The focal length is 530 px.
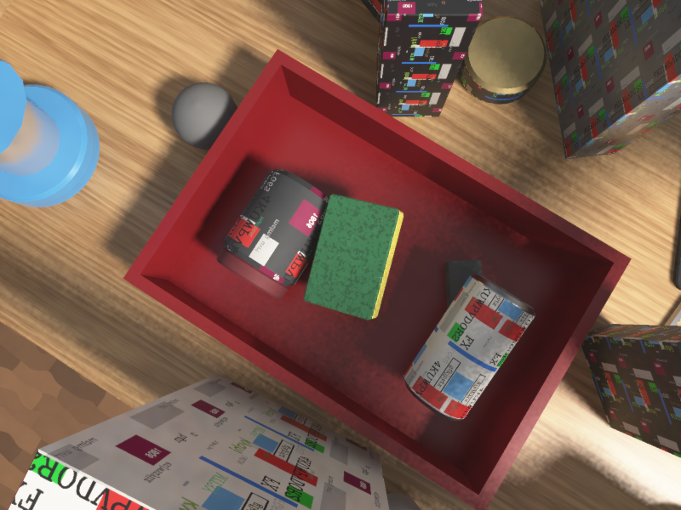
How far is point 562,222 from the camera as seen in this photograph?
0.481 metres

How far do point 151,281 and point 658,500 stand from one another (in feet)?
1.750

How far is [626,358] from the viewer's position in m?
0.453

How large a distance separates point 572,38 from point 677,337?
29.9 centimetres

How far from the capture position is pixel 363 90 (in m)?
0.578

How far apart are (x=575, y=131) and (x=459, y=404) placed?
0.296 m

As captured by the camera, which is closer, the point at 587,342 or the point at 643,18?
the point at 643,18

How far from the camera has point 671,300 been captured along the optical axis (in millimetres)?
544

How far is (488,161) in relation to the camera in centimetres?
56.5

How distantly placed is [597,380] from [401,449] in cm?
21.7

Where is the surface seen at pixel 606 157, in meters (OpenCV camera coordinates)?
(0.282, -0.103, 0.563)

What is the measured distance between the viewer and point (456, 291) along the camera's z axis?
1.724ft

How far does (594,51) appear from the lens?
18.77 inches

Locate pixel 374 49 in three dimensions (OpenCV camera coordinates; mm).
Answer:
(37, -226, 583)

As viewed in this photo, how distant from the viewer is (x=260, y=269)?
1.576 feet

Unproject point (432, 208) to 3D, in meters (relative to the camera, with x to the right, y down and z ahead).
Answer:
(0.097, -0.049, 0.558)

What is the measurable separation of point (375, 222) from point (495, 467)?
237 millimetres

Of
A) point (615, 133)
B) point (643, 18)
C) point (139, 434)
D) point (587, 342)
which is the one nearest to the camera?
point (139, 434)

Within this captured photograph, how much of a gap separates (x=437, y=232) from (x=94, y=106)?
398 millimetres

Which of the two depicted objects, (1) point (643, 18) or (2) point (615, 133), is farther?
(2) point (615, 133)

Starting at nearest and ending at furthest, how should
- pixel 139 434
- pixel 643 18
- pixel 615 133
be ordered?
pixel 139 434 < pixel 643 18 < pixel 615 133

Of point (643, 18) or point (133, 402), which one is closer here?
point (643, 18)

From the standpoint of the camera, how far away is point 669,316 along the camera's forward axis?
54.2 cm
